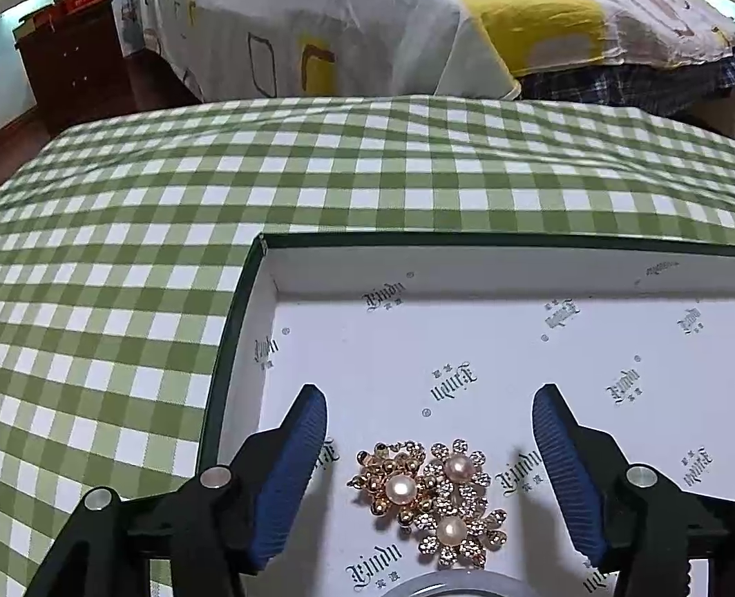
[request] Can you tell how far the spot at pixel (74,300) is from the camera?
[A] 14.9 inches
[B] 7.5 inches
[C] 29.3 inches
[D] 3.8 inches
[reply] [B]
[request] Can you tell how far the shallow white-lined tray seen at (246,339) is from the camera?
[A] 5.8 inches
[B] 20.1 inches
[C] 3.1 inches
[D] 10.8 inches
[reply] [A]
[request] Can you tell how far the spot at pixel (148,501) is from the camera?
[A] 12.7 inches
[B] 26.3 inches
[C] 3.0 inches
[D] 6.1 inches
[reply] [C]
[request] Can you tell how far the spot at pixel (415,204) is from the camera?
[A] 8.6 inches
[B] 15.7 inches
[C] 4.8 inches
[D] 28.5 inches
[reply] [A]
